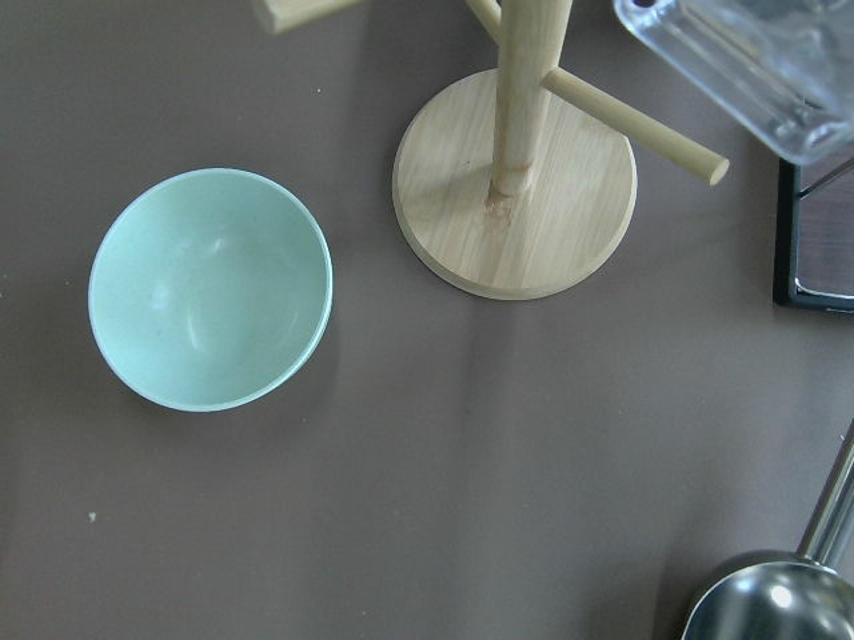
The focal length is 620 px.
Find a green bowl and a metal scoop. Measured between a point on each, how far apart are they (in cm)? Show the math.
Green bowl: pixel (211, 279), depth ≈ 38.0 cm
Metal scoop: pixel (766, 594), depth ≈ 31.4 cm
Difference in the image plane ≈ 34.8 cm
Depth difference = 38.0 - 31.4 = 6.6 cm
Distance = sqrt(difference in the image plane^2 + depth difference^2) = sqrt(34.8^2 + 6.6^2) = 35.4 cm
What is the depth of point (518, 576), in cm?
34.8
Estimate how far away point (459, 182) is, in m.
0.379
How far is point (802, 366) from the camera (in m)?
0.357
